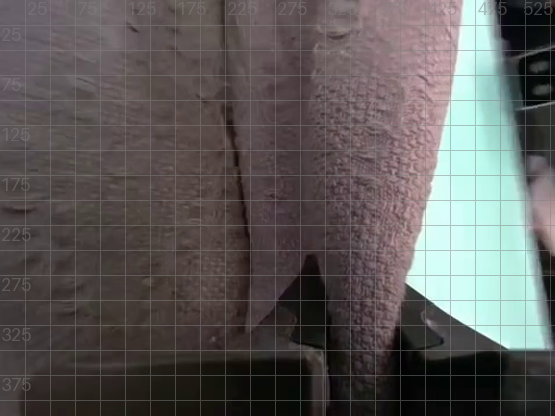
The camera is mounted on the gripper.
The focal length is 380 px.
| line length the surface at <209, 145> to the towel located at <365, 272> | 70 millimeters |
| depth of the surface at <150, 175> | 109 millimeters |
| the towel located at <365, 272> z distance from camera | 77 millimeters |
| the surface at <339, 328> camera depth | 72 millimeters |
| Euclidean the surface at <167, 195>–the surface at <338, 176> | 54 millimeters |
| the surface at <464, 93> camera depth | 253 millimeters |
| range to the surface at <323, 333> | 63 millimeters |
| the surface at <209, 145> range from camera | 123 millimeters |
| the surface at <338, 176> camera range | 82 millimeters |
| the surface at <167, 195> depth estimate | 112 millimeters |
